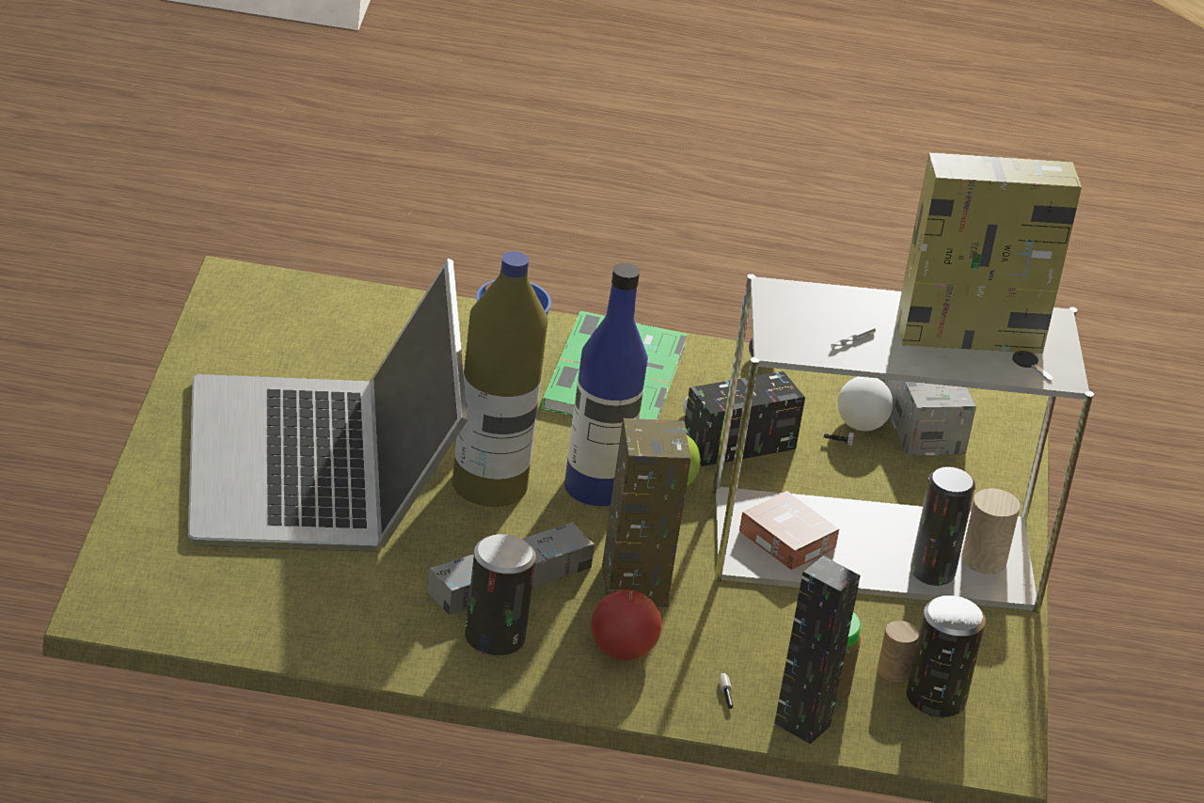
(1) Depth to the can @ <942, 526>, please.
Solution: 3.55 m
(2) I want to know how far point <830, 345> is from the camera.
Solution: 3.44 m
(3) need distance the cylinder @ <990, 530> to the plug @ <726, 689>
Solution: 0.39 m
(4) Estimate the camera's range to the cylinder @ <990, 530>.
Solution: 3.59 m
